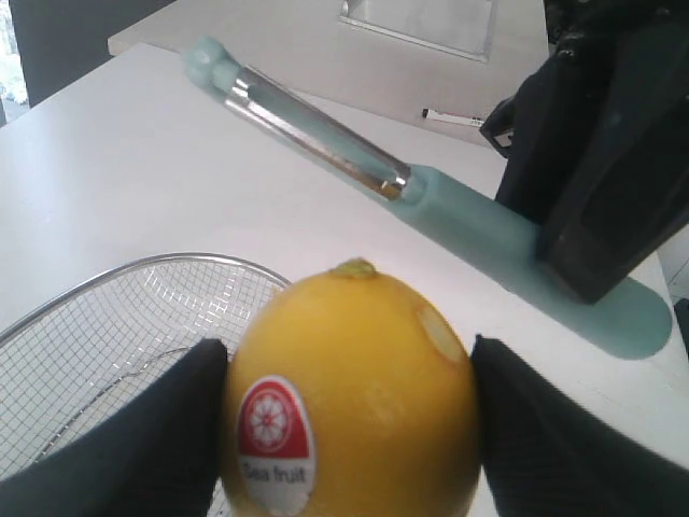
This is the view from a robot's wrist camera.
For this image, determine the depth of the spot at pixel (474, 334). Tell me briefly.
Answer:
I'd estimate 19.4 in.
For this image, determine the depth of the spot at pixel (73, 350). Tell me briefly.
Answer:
I'd estimate 14.4 in.
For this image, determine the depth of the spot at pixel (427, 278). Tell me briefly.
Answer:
I'd estimate 21.1 in.
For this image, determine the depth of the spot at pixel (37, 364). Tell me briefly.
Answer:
I'd estimate 13.7 in.
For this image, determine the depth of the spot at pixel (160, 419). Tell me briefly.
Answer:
I'd estimate 3.2 in.
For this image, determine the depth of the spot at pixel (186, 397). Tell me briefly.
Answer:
I'd estimate 3.5 in.
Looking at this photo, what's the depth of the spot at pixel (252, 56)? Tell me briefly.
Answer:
34.7 in or so.
